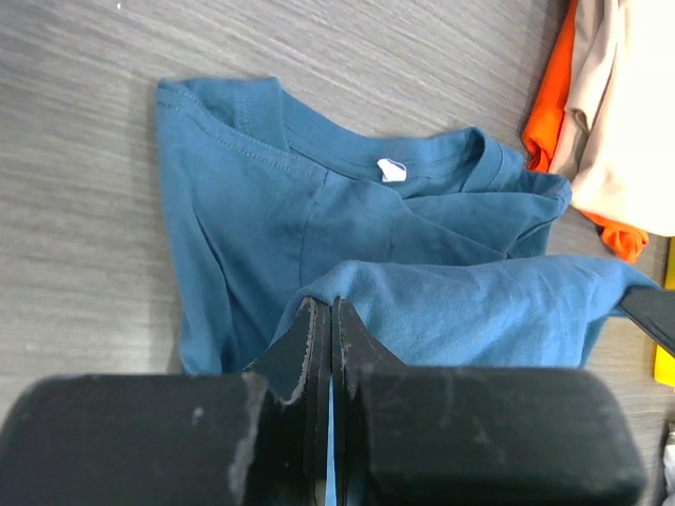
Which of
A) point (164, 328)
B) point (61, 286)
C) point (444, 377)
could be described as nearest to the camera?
point (444, 377)

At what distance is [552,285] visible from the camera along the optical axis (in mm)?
199

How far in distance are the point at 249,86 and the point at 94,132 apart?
2.98 inches

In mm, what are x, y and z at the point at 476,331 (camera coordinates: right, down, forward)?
(60, 33, 179)

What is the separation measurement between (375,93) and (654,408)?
51.1 centimetres

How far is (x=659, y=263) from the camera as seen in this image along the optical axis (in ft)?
1.583

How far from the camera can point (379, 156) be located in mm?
253

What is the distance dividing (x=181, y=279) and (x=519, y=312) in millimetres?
156

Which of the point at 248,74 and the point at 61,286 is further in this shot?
the point at 248,74

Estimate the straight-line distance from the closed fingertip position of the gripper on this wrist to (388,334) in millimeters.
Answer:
30

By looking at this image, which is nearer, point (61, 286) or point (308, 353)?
point (308, 353)

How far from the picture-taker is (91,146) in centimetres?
18.0

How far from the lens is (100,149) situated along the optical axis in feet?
0.599

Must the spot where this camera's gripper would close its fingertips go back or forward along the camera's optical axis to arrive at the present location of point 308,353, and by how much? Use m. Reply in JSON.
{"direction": "back", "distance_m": 0.058}

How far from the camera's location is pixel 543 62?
348mm

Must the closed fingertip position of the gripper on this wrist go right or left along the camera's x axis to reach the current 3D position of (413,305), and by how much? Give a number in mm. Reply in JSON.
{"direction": "right", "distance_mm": 34}

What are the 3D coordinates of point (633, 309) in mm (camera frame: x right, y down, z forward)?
(165, 30, 229)

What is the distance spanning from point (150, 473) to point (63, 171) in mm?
187

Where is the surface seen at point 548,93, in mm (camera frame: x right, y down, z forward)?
(168, -130, 328)

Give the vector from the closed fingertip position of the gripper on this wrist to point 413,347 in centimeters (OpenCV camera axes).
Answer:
(3.4, 1.9, 1.8)

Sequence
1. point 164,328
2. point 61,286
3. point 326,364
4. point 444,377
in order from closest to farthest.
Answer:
point 444,377 → point 326,364 → point 61,286 → point 164,328

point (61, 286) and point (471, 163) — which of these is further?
point (471, 163)

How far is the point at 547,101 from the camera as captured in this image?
1.071 feet

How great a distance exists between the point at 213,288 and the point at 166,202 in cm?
4.5

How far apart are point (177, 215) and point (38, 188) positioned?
0.056 m

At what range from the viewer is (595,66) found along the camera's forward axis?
0.305m

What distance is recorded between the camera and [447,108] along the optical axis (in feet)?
0.958
